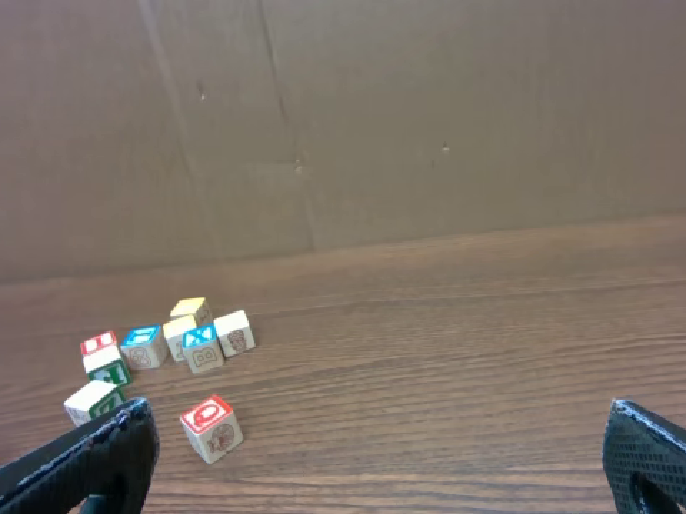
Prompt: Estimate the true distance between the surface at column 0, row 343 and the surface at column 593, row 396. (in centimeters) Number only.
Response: 64.6

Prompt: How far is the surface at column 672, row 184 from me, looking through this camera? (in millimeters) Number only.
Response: 550

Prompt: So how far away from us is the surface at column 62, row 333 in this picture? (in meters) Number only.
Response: 0.580

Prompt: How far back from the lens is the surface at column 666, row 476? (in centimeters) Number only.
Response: 7.1

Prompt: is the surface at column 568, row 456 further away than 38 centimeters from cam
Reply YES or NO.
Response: NO

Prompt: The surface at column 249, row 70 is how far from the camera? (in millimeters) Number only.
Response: 572

